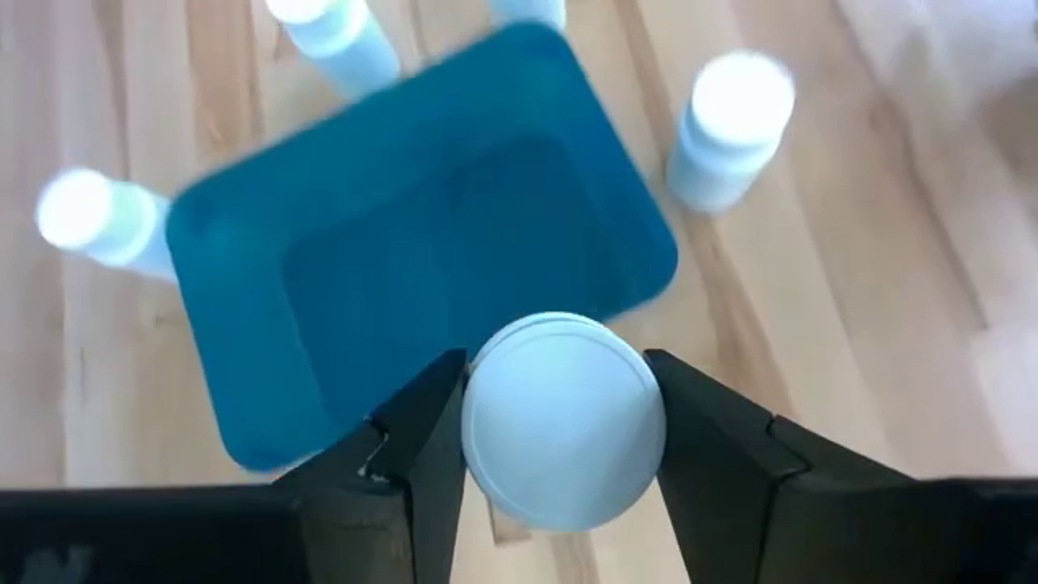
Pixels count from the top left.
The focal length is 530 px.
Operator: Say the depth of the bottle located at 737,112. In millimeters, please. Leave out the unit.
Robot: 189
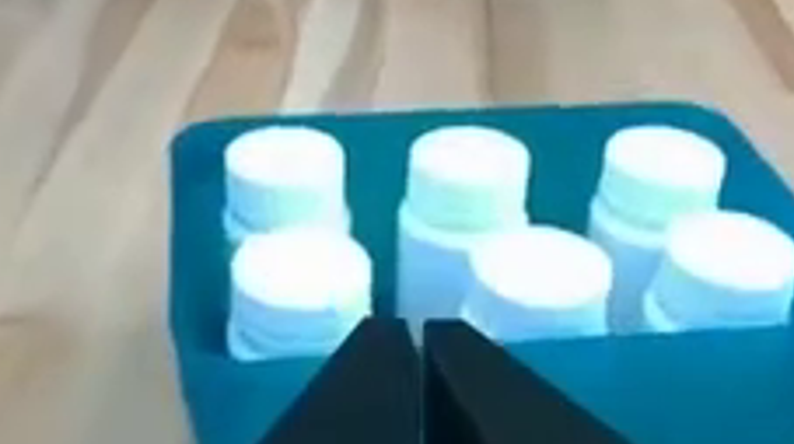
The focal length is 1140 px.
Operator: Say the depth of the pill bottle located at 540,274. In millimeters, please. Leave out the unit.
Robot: 295
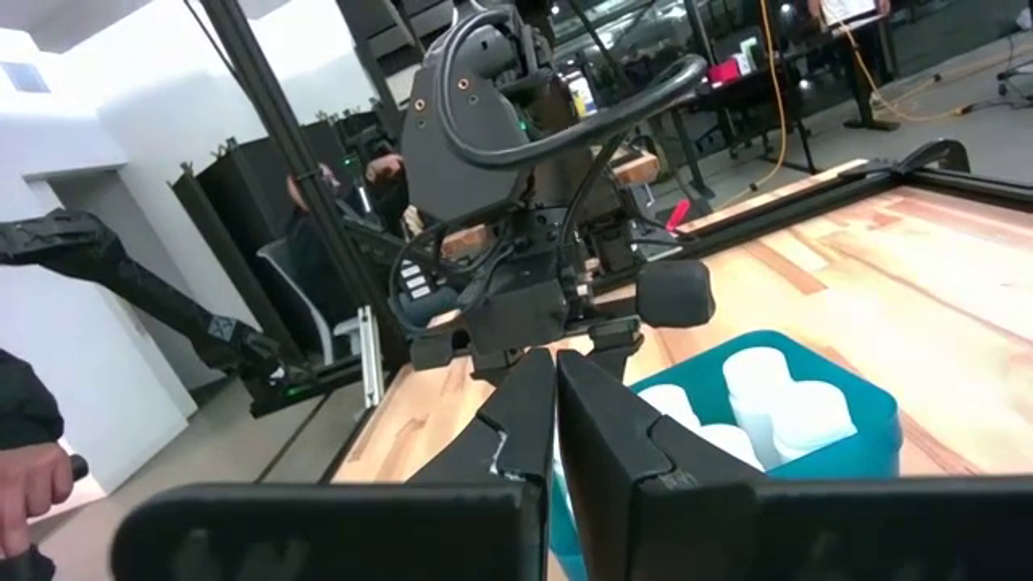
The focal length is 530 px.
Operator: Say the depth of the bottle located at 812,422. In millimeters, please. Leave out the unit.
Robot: 256
